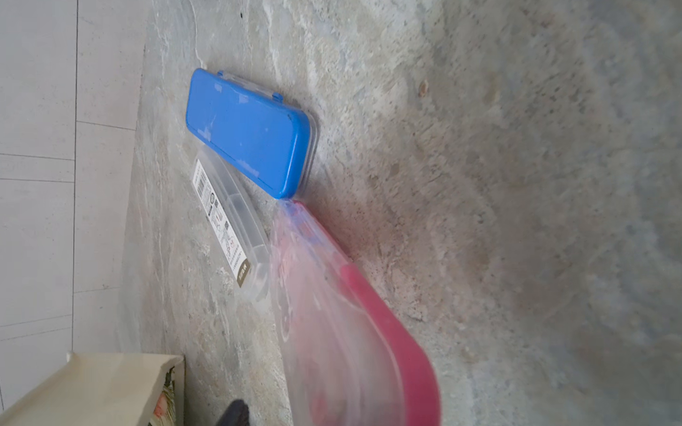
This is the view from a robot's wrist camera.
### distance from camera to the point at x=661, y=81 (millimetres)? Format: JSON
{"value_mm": 95}

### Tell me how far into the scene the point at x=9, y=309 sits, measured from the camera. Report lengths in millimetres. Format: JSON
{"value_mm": 498}

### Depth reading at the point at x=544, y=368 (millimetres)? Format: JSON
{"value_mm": 113}

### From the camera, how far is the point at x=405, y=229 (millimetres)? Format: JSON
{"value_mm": 150}

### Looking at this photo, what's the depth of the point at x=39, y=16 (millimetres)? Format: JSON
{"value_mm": 361}

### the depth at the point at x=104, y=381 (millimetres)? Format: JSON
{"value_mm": 304}

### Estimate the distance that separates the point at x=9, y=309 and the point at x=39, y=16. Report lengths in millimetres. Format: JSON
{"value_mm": 448}

